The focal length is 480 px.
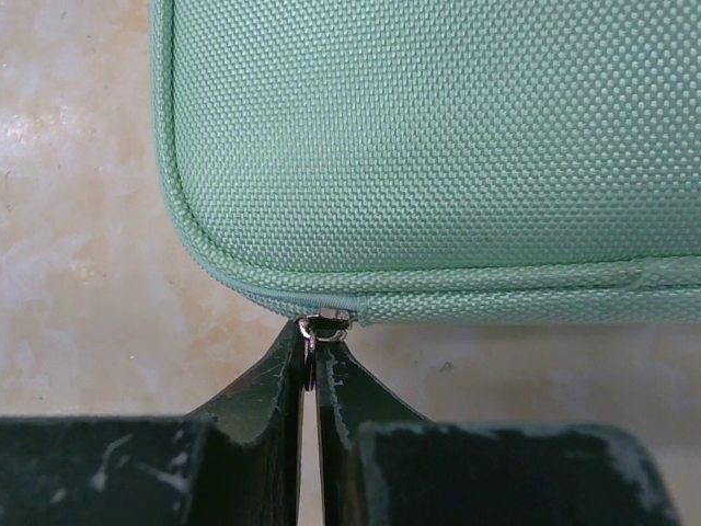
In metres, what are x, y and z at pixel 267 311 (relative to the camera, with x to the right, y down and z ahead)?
(-0.036, 0.021, 0.203)

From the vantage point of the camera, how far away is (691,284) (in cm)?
9.7

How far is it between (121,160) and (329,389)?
0.185 metres

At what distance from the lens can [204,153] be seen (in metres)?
0.110

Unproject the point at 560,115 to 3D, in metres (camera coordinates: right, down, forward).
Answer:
(0.042, -0.029, 0.096)

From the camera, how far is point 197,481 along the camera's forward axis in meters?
0.031

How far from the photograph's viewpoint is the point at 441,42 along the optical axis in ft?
0.334

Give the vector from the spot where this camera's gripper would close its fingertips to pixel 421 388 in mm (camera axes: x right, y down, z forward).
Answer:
(41, 28, 41)

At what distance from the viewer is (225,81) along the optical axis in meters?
0.110

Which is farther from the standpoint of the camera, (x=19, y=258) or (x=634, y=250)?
(x=19, y=258)

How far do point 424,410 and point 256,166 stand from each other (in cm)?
12.5

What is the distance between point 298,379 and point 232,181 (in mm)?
48

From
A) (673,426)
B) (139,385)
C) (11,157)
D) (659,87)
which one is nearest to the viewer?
(659,87)

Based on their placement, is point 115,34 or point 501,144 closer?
point 501,144

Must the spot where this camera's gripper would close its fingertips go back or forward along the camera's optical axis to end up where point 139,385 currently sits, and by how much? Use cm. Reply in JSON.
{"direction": "forward", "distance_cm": 6.6}

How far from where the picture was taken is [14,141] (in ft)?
0.774

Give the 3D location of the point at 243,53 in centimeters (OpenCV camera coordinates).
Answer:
(-2.5, -4.9, 10.9)

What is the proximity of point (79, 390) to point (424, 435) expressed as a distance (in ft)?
0.774

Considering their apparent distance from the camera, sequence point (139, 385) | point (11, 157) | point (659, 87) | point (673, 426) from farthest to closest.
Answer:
point (11, 157) → point (139, 385) → point (673, 426) → point (659, 87)

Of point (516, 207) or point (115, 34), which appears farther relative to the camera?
point (115, 34)

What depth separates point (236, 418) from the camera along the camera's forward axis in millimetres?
75

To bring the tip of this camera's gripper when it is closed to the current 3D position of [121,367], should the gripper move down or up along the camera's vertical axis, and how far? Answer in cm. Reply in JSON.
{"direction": "down", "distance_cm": 2.8}

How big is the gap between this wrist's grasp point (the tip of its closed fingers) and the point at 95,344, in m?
0.132

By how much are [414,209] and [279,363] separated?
4.5 cm

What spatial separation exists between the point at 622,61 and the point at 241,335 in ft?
0.544

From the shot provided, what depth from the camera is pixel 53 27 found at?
0.235 m

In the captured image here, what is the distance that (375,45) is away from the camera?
4.08 inches
